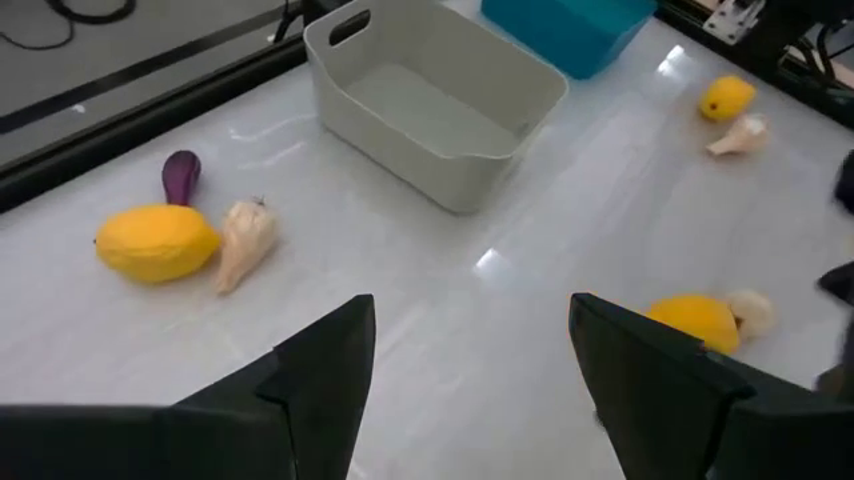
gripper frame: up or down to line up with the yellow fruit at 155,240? down
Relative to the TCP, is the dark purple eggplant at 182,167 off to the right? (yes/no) No.
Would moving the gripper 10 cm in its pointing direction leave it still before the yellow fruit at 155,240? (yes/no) Yes.
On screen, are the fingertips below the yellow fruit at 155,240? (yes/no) Yes.
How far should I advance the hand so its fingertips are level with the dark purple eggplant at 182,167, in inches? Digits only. 8.9
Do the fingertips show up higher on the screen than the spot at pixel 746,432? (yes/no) Yes.
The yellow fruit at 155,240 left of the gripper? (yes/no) Yes.
